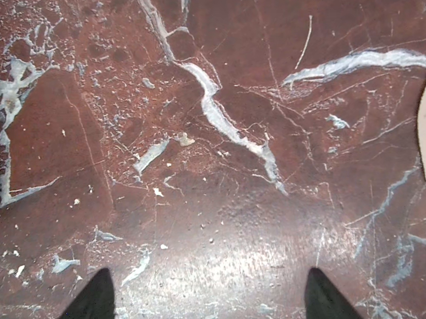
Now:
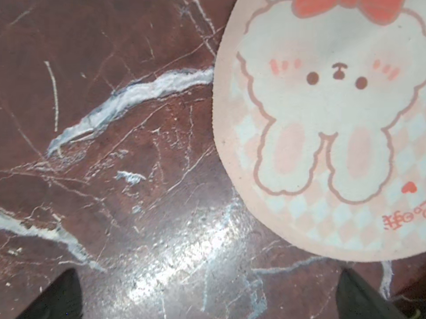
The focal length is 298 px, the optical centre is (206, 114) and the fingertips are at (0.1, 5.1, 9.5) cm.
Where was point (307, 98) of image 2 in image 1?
out of view
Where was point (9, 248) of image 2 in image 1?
[219, 149]
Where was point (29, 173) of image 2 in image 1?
[262, 94]
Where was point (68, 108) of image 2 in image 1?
[312, 54]
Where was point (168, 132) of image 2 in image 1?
[381, 95]
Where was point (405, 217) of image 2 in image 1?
out of view
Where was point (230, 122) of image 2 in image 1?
out of view
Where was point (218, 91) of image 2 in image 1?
out of view
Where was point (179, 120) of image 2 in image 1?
[393, 88]
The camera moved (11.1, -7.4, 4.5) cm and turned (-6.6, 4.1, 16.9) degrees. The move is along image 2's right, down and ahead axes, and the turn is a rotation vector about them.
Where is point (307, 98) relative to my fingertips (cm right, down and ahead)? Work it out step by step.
In image 1: out of view, so can't triangulate
Depth ≈ 15.2 cm
Right of the camera = (x - centre x) * depth / focal length = (307 - 206) * 15.2 / 298 = 5.2 cm
Down from the camera = (y - centre y) * depth / focal length = (98 - 114) * 15.2 / 298 = -0.8 cm
Offset = (right, down, depth) - fingertips = (5.2, -0.8, 15.2) - (0.1, 5.1, 9.5) = (5.1, -5.9, 5.7) cm
Is that point where the fingertips would close? no
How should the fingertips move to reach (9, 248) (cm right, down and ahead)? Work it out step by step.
In image 1: (219, 149)
Lens distortion: small
With the camera's turn undone = (219, 149) rotated by (6.6, -4.1, -16.9) degrees = (202, 113)
Disparity in x = 202 - 9 = 193 px
Pixels from centre = 202 - 206 = -4 px
Depth = (focal length * move right - pixels from centre * move ahead) / disparity = (298 * 11.1 - (-4) * 4.5) / 193 = (3307.8 - (-18)) / 193 = 3325.8 / 193 = 17.2 cm
Right of the camera ≈ -11.4 cm
Down from the camera ≈ 7.3 cm
Offset = (right, down, depth) - fingertips = (-11.4, 7.3, 17.2) - (0.1, 5.1, 9.5) = (-11.5, 2.2, 7.7) cm
Is that point where the fingertips would close? no
